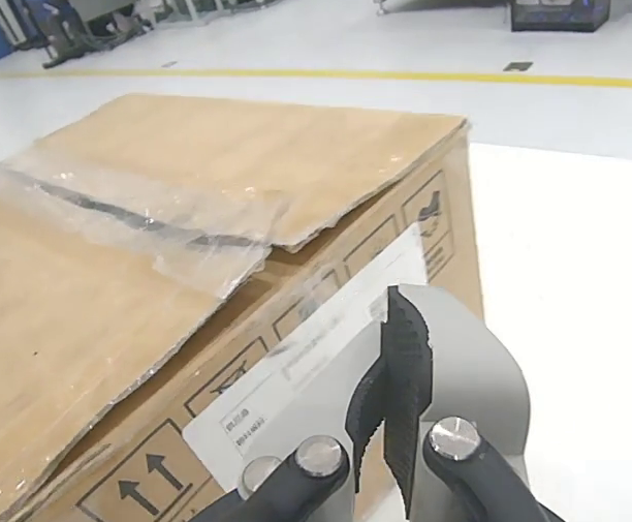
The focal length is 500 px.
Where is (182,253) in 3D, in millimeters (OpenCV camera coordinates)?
(-50, -1, 192)

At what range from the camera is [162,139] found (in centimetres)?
30.9

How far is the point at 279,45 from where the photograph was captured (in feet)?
11.712

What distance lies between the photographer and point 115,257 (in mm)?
207

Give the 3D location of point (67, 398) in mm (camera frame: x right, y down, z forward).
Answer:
(-73, 41, 152)

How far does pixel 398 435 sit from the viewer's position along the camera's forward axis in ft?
0.372

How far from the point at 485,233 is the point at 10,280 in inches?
13.25

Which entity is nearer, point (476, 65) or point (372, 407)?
point (372, 407)

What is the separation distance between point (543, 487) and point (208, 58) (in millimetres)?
3915

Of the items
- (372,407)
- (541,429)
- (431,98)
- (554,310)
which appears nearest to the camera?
(372,407)

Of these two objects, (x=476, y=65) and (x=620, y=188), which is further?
(x=476, y=65)

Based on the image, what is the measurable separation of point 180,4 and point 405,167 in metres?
5.377

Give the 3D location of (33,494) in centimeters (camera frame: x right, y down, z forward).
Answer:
(-7.5, 6.1, 13.2)

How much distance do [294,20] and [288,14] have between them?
0.236 metres

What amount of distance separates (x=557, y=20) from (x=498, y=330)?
2.799 metres

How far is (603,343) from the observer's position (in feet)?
0.969

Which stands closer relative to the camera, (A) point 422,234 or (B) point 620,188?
(A) point 422,234

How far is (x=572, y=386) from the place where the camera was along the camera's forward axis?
0.279 m

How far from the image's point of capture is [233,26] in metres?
4.335

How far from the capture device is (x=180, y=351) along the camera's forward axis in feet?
0.531

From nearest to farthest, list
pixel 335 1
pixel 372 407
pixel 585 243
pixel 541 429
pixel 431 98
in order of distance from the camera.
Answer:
pixel 372 407, pixel 541 429, pixel 585 243, pixel 431 98, pixel 335 1

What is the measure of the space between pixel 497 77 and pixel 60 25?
3984 millimetres

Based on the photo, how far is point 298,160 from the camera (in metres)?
0.233
